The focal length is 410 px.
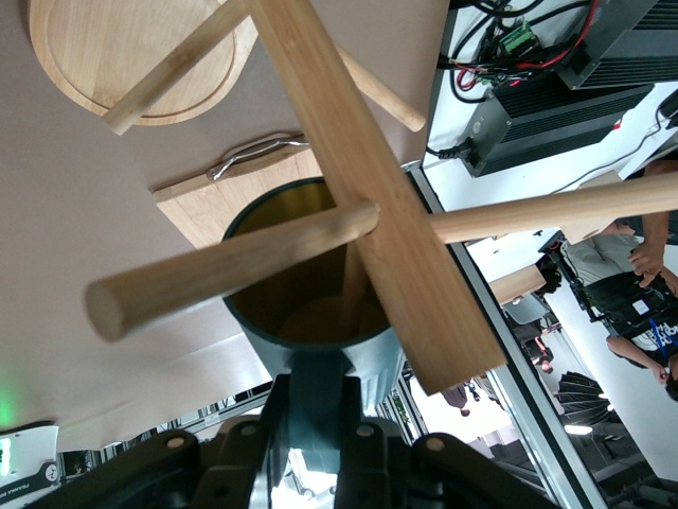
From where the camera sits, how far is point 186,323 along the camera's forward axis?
79.2 centimetres

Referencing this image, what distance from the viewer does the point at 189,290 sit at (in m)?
0.069

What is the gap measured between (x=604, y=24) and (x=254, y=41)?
371 mm

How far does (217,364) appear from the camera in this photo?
114.8cm

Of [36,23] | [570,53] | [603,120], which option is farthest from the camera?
[603,120]

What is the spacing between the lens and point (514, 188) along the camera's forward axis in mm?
856

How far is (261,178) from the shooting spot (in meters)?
0.455

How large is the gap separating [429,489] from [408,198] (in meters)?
0.078

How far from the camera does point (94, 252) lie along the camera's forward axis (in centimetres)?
48.1

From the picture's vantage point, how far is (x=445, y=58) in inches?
17.33

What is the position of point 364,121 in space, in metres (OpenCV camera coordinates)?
(0.007, -0.043, 0.128)

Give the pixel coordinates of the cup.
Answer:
[253,319]

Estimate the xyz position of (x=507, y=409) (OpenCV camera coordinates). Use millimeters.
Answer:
(194, 176, 477)

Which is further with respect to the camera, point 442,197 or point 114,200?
point 442,197

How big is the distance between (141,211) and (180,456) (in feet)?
1.322

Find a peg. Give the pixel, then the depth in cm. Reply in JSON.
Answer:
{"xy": [224, 271], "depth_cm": 7.6}

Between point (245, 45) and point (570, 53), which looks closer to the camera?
point (245, 45)

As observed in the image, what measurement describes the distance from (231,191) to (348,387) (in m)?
0.353

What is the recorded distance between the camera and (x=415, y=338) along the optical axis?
108 millimetres
